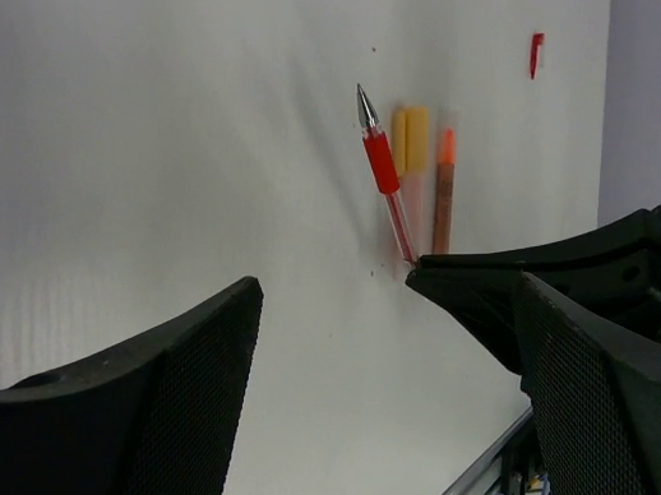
Q1. Does the pale orange pen cap at pixel [410, 140] lie within 40 cm of the gripper's fingertips in a direct line? Answer in JSON.
A1. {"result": true}

Q2. Which lateral direction in the image, right or left, should the orange-tipped pen at pixel [444, 202] be shifted to align with the gripper? Answer in JSON.
A2. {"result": "left"}

